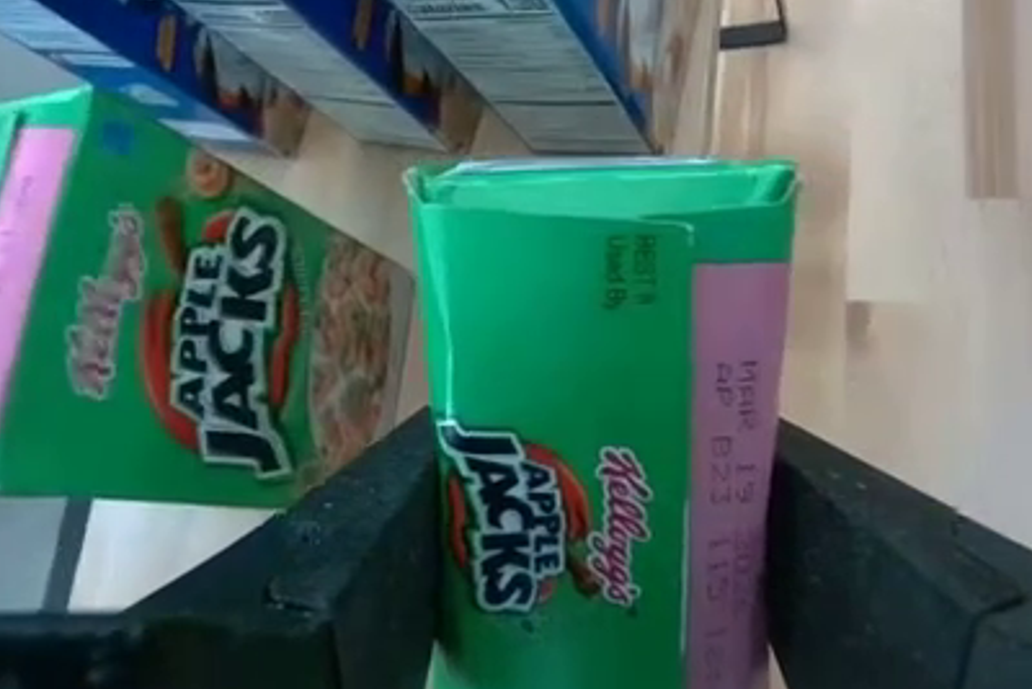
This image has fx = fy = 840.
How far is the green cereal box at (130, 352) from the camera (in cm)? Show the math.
True size ≈ 7.1 cm
Opposite edges: (110, 495), (162, 127)
Size in pixels = sqrt((162 - 110)^2 + (495 - 127)^2) = 372 px
Depth = focal length * true size / size in pixels = 840 * 7.1 / 372 = 16.0 cm
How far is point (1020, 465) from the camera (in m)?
0.305
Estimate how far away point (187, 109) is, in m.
0.255
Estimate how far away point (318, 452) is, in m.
0.210
